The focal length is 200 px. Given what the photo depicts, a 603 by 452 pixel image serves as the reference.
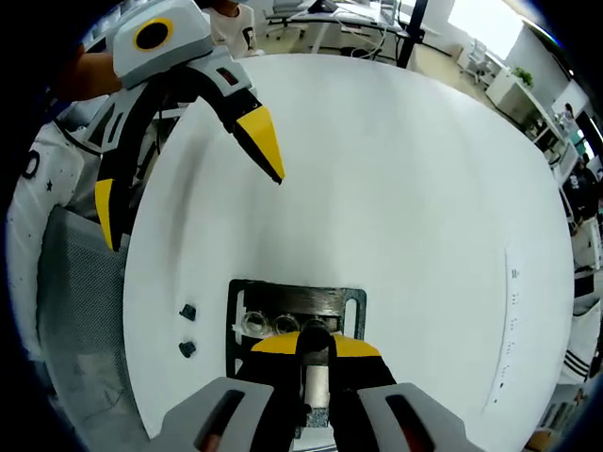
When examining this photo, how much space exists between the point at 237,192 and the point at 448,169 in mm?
297

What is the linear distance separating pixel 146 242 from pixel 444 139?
1.567 ft

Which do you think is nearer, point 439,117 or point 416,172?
point 416,172

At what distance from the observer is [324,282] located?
192 millimetres

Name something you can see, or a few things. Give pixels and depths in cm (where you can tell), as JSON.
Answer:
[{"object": "glass vials", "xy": [253, 324]}, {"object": "vise", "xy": [297, 303], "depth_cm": 14.3}, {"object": "rubber stopper", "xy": [313, 335], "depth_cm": 11.2}]

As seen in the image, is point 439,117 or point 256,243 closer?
point 256,243

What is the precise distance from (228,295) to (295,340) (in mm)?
116

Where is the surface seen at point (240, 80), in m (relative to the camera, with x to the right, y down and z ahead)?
(-0.047, -0.108, 0.100)

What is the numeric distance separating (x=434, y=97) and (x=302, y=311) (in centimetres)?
47.7

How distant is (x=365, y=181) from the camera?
0.223 m

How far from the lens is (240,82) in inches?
3.96

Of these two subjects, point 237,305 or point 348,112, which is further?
point 348,112

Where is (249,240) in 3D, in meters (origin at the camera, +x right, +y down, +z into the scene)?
(-0.063, 0.003, 0.203)

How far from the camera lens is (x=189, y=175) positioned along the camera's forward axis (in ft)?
0.740

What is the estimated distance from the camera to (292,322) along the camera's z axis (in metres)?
0.137

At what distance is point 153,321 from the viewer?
17.4 centimetres

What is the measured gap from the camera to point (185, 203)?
214 mm

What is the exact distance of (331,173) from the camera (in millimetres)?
225
